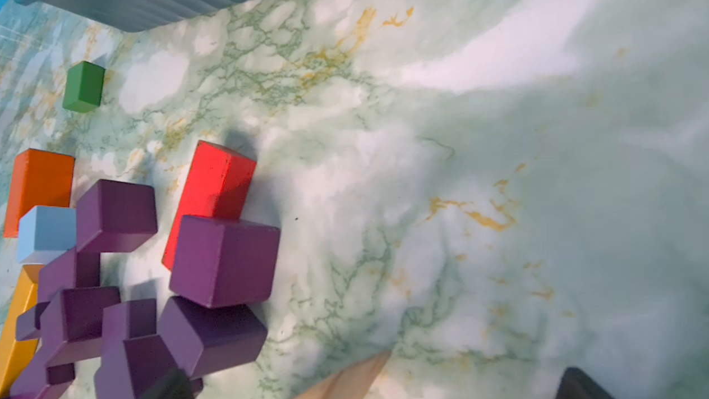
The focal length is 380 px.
Say the robot moves its gripper 4 cm forward in the direction it's pointing. Would the fingertips end up past where they'd be level with the red block at (x=213, y=189)? Reply YES or NO.
=> NO
In this view, is the red block at (x=213, y=189) located to the right of the fingertips? Reply YES or NO.
=> NO
